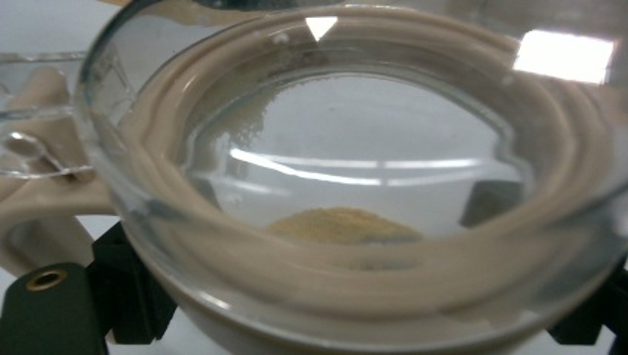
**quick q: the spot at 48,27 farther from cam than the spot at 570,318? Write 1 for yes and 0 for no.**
1

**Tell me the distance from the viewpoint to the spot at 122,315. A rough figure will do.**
7cm

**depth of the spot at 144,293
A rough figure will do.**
7cm

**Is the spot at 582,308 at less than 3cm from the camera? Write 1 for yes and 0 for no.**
0

